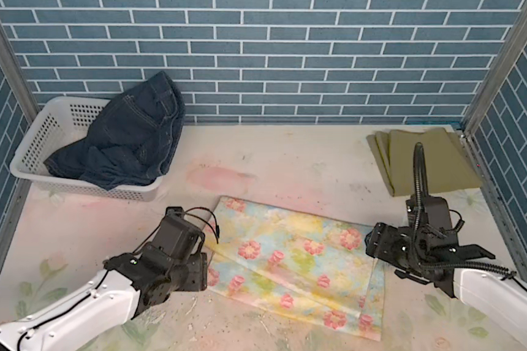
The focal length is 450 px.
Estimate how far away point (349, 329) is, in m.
0.869
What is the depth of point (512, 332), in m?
0.535
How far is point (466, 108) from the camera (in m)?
1.252
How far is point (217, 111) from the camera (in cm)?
125.3
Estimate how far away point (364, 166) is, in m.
1.160
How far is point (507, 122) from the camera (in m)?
1.125
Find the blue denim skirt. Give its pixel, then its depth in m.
(136, 135), 1.165 m
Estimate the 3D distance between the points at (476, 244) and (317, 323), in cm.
34.1
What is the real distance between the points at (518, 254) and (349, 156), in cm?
44.8
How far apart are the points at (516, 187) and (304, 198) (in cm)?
50.5
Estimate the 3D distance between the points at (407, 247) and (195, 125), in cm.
70.7
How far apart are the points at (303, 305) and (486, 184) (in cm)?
63.7
